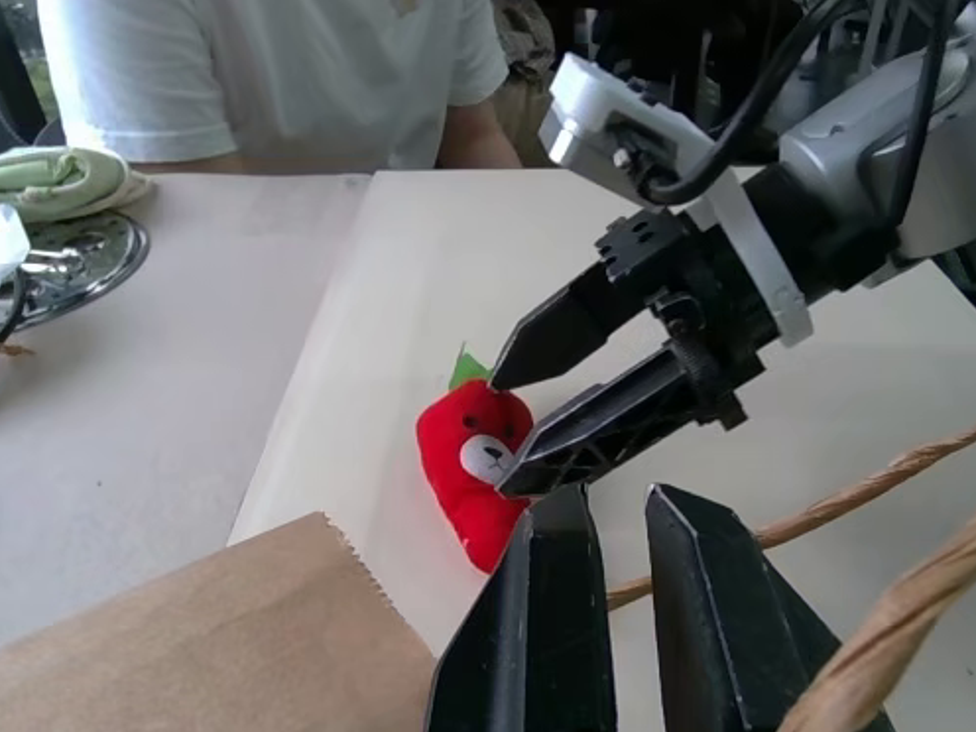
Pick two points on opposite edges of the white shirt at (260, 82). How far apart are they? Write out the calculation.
Actual size ~ 41.3 cm
Edges: (54, 82), (500, 82)
Size in the image = 500 - 54 = 446 px
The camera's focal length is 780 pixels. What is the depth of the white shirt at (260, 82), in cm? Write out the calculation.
Depth = focal length * actual size / size in the image = 780 * 41.3 / 446 = 72.2 cm
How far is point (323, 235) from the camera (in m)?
0.534
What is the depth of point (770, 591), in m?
0.072
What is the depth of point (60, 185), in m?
0.522
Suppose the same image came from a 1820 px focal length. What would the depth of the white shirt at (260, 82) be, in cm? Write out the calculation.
Depth = focal length * actual size / size in the image = 1820 * 41.3 / 446 = 168.5 cm
